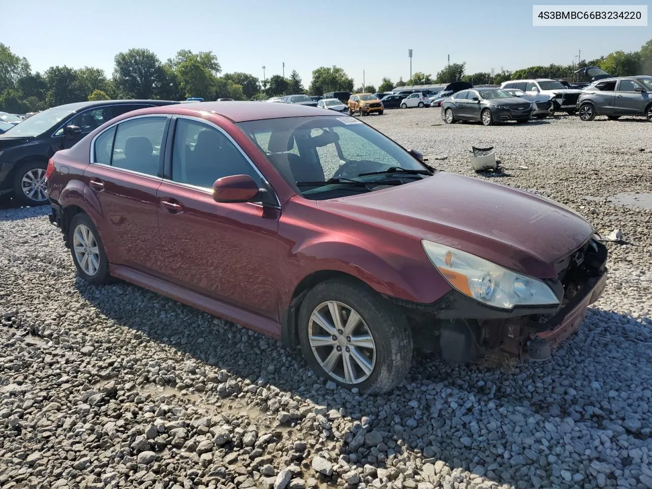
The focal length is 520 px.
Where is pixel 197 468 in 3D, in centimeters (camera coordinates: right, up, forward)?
(-68, -119, 273)

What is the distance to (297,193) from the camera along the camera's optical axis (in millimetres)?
3473

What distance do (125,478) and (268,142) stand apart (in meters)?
2.32

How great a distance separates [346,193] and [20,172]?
7972mm

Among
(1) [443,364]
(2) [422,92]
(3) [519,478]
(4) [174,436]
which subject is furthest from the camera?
(2) [422,92]

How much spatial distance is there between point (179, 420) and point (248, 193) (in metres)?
1.47

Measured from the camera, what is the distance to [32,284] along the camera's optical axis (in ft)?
18.2

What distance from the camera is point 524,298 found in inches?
111

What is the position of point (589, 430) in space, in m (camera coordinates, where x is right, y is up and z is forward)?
(1.44, -1.02, 2.82)

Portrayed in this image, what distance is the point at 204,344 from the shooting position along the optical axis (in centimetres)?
406

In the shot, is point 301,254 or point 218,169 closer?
point 301,254

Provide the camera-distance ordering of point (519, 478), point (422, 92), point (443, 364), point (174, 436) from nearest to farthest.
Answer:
point (519, 478) < point (174, 436) < point (443, 364) < point (422, 92)

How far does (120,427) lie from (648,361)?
11.4 feet

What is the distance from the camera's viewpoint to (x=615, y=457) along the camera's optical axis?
2.61 m

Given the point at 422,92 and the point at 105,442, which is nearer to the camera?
the point at 105,442

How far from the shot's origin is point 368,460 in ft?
8.89

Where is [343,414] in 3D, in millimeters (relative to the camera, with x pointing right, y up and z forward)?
(105, -1010, 3064)

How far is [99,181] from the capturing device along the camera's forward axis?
4.80 meters

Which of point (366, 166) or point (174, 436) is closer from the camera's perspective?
point (174, 436)

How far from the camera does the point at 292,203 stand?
3.41m

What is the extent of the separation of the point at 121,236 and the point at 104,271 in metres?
0.60

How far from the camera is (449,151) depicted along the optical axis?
14.4m

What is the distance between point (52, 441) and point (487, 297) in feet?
8.58
